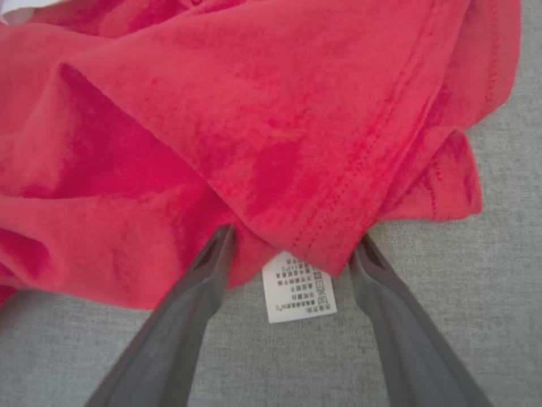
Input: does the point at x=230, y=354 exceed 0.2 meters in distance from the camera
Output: no
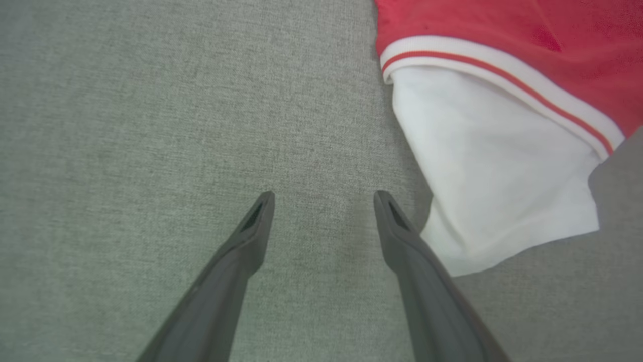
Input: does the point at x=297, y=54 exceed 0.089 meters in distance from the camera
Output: yes
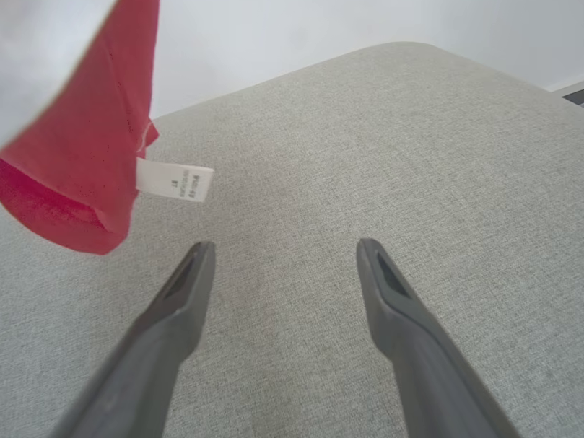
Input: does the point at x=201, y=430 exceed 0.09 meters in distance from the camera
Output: yes
